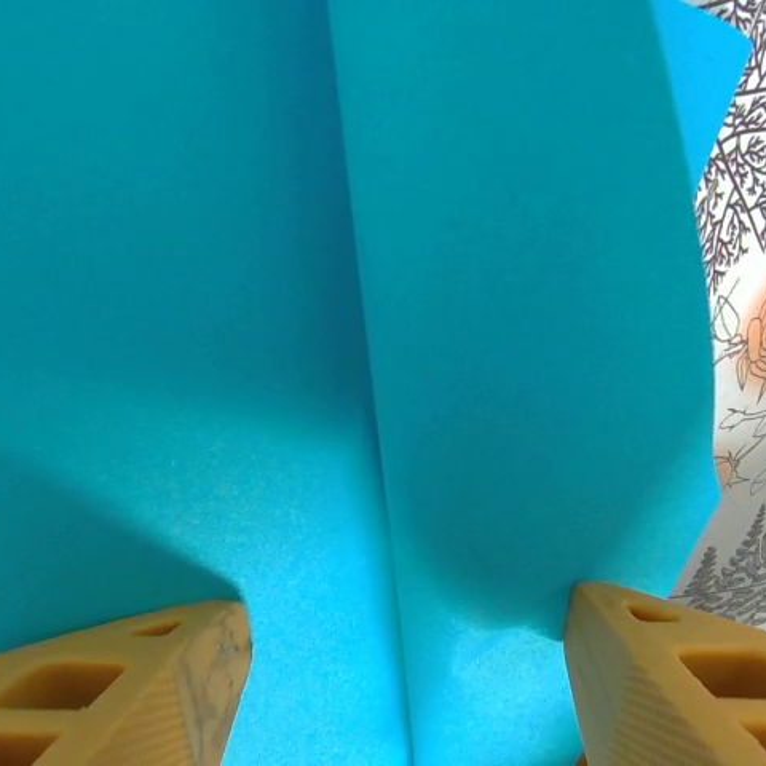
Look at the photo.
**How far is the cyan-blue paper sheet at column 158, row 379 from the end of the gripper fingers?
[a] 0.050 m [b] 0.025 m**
[a]

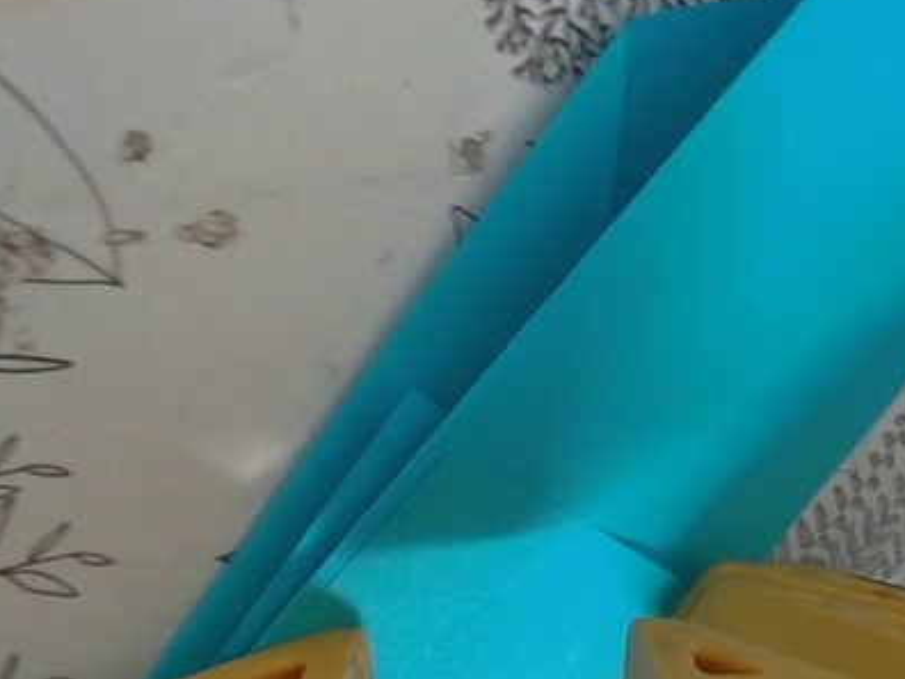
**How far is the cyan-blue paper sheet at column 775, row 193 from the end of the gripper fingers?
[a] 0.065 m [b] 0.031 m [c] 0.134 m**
[a]

